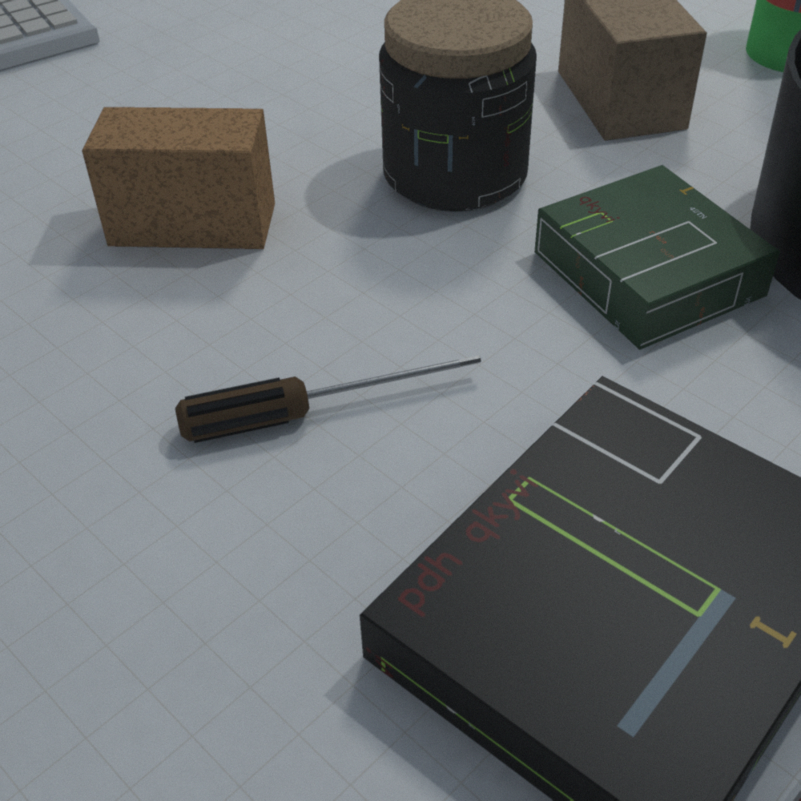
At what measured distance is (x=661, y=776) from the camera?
0.317 metres

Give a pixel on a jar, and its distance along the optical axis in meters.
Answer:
(456, 101), 0.523 meters

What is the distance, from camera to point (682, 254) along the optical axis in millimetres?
499

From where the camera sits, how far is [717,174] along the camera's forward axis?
1.960ft

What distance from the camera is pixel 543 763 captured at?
33.1 cm

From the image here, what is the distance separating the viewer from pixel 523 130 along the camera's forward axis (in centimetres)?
55.6

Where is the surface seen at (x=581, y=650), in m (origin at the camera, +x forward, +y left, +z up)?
(0.348, -0.060, -0.083)

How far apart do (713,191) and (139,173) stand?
1.020 feet

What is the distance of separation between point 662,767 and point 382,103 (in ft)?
1.217

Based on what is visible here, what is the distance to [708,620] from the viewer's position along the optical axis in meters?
0.356

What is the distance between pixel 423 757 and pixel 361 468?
132 mm

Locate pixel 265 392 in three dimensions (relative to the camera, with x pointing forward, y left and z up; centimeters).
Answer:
(45.1, 5.8, 0.4)

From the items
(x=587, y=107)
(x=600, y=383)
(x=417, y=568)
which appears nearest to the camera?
(x=417, y=568)

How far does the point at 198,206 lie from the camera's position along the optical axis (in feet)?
1.765

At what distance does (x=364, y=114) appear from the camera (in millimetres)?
652

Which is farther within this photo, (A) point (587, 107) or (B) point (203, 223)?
(A) point (587, 107)

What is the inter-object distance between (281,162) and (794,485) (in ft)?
1.161

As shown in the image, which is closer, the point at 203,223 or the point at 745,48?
the point at 203,223
